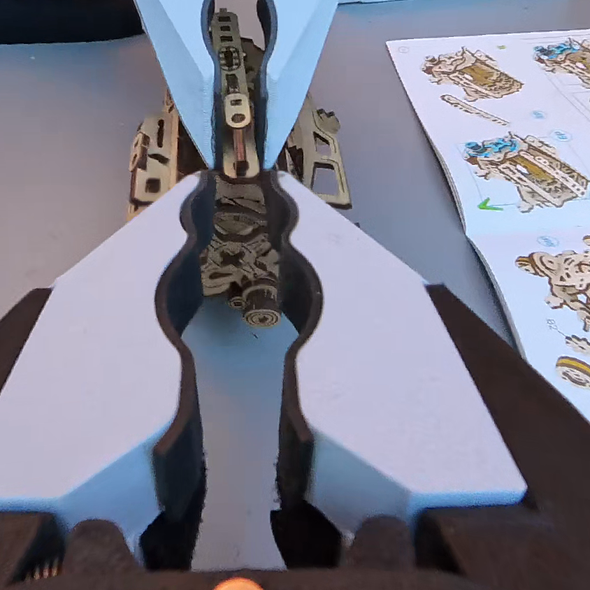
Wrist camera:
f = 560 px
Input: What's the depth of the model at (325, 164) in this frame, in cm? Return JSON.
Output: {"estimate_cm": 17.8}
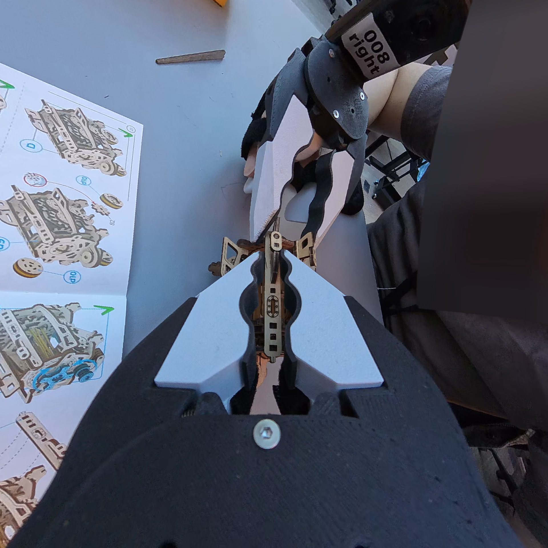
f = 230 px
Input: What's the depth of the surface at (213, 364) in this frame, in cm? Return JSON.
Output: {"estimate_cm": 6.9}
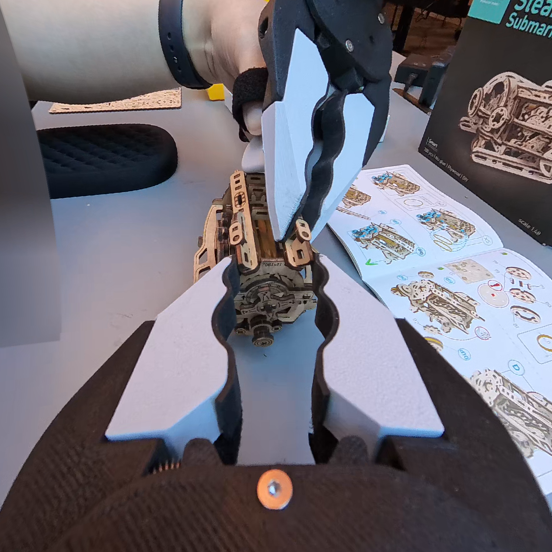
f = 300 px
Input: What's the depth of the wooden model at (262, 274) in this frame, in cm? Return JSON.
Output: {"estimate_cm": 14.9}
